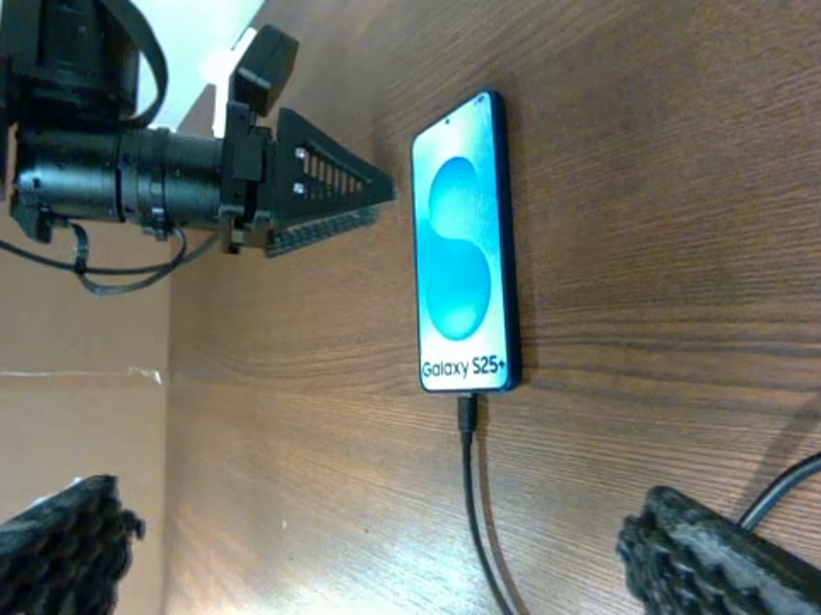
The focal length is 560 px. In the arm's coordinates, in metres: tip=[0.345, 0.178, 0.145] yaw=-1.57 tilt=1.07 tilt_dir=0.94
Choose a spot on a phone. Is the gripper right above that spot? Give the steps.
Phone: at (460, 240)
Where the gripper would land: (779, 443)
Gap right in the image: about -0.142 m
Gap up in the image: about 0.094 m
Image right, in the arm's axes = (cos(yaw), sin(yaw)) = (cos(-1.57), sin(-1.57)) = (0.001, -1.000)
Image up, in the arm's axes = (-sin(yaw), cos(yaw)) = (1.000, 0.001)
Move = gap right * image right + gap up * image up = -0.142 * (0.001, -1.000) + 0.094 * (1.000, 0.001) = (0.094, 0.142) m
New position = tip + move = (0.345, 0.178) + (0.094, 0.142) = (0.439, 0.320) m
Distance to move = sqrt(0.094^2 + 0.142^2) = 0.170 m
Lined up (within 0.02 m)? 0.170 >= 0.02, so no
